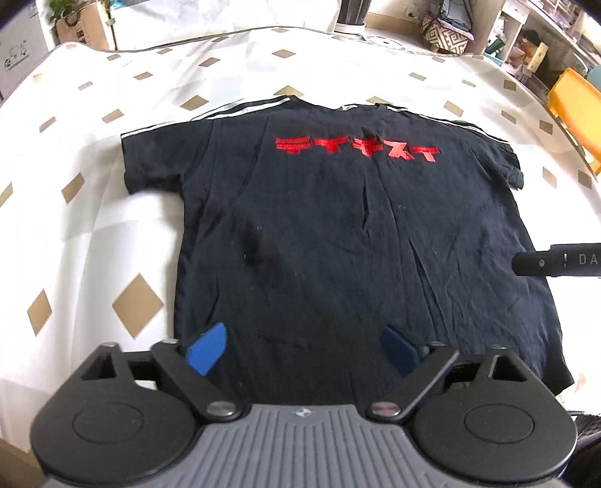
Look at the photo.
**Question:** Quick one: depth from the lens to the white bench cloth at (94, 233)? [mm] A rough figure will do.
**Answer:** 254 mm

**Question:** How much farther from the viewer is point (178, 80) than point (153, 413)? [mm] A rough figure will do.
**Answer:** 414 mm

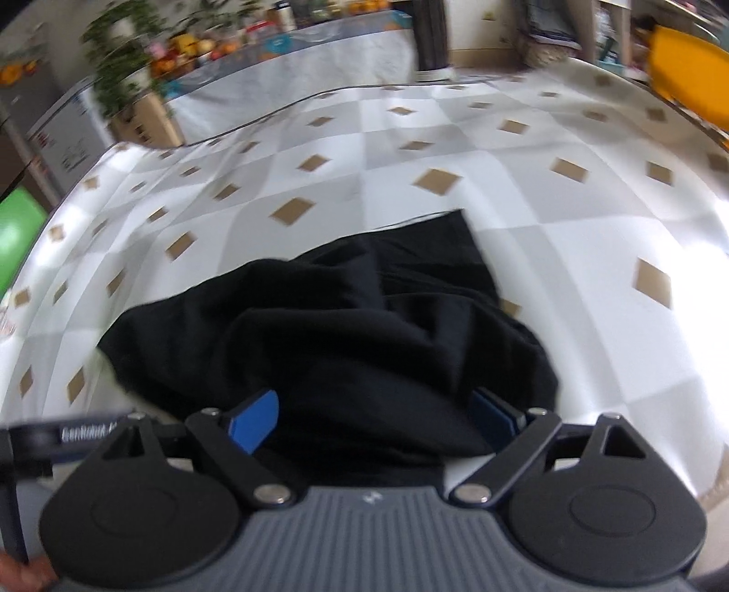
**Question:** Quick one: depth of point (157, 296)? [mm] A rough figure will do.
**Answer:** 348 mm

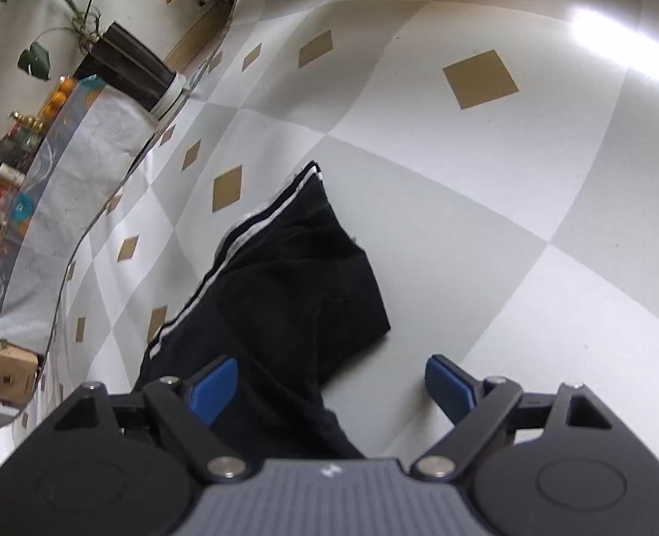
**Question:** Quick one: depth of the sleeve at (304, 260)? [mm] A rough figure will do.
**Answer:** 211 mm

